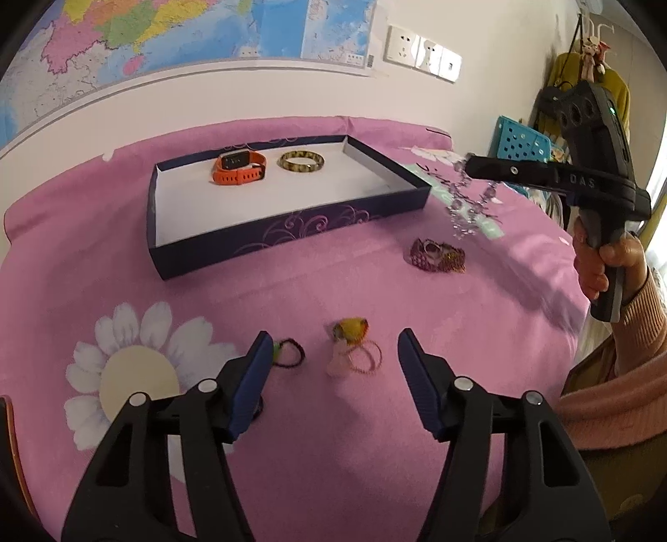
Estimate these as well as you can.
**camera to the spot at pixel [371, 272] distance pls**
20.8 centimeters

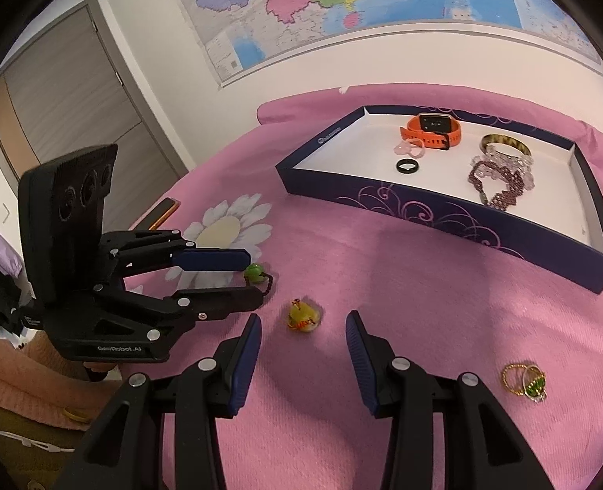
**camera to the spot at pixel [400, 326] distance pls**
11.3 centimeters

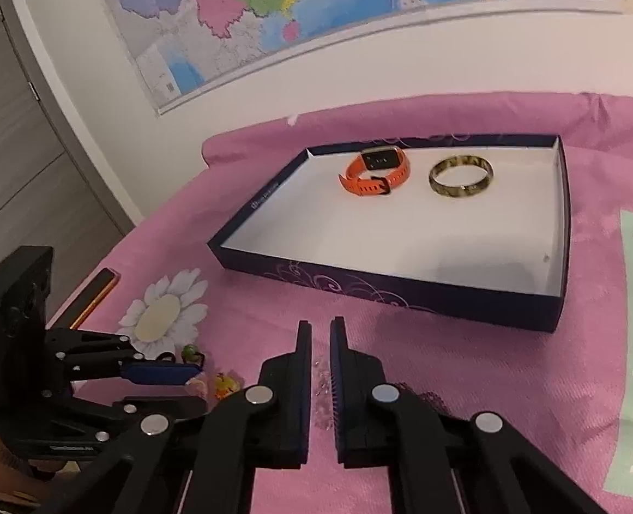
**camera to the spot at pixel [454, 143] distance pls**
29.5 centimeters

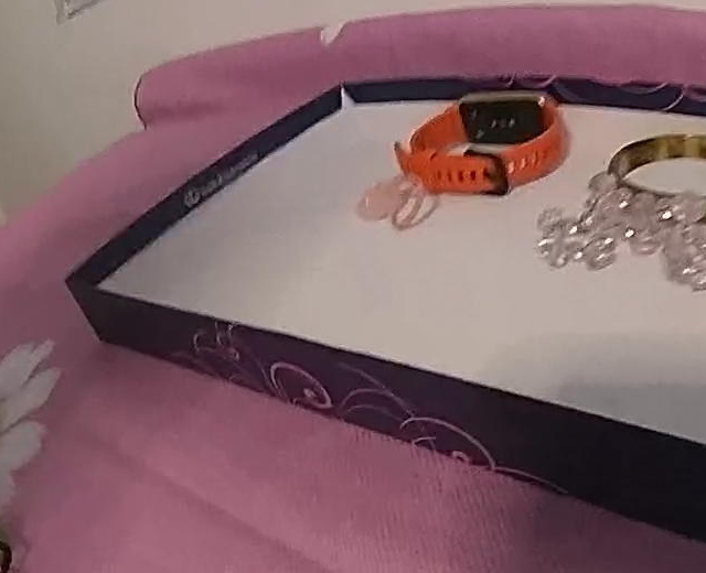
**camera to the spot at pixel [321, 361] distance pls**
17.1 centimeters

